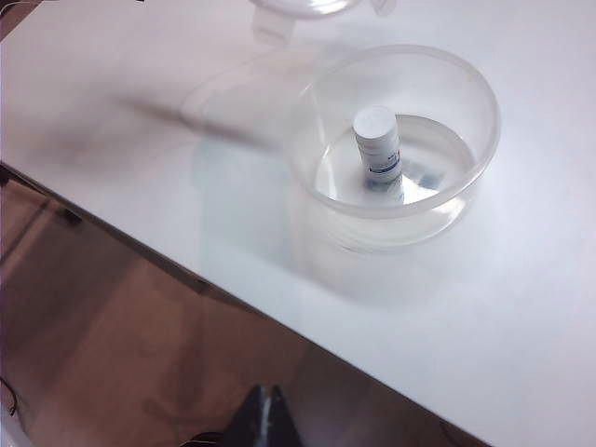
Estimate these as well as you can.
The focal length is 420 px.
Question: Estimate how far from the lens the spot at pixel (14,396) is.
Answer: 125.9 cm

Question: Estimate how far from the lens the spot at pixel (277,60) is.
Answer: 48.6 cm

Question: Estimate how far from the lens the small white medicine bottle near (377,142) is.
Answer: 32.2 cm

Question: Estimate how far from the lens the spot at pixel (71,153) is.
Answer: 51.0 cm

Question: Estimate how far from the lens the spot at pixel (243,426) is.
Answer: 8.2 cm

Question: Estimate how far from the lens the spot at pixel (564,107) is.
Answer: 36.3 cm

